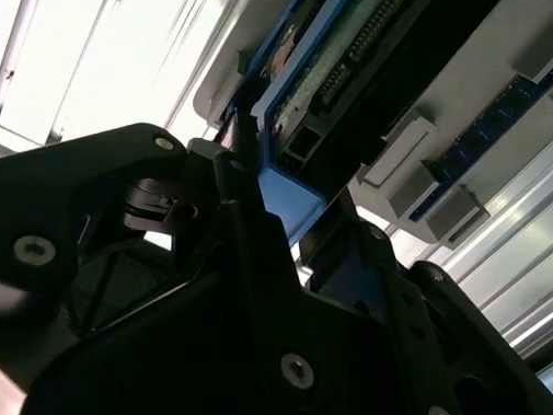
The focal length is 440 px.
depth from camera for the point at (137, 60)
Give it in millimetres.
251mm
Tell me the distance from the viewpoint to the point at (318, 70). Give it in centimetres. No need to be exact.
12cm
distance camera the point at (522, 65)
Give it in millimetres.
249mm
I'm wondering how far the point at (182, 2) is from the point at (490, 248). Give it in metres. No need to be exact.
0.28m
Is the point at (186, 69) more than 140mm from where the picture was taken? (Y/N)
Y
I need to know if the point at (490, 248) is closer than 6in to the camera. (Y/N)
N
